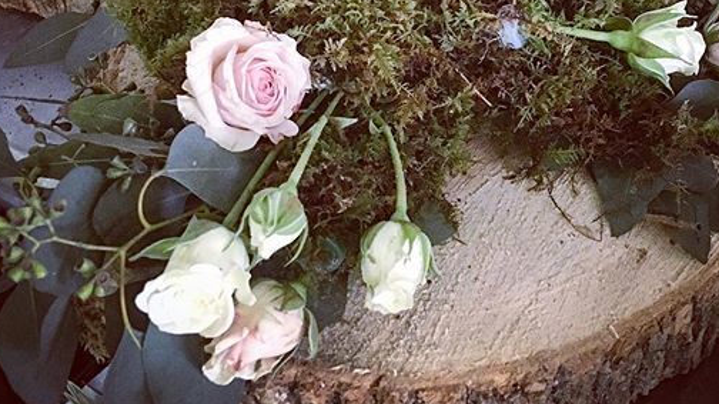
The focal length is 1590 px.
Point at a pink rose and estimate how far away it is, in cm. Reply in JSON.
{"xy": [243, 84], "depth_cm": 65.6}
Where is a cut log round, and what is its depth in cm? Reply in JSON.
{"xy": [505, 333], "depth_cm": 68.7}
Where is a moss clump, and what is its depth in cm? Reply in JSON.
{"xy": [414, 32], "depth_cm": 71.2}
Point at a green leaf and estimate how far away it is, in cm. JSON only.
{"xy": [36, 344], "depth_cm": 67.1}
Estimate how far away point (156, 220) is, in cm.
66.9
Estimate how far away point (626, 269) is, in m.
0.72
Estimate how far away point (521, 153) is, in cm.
75.8
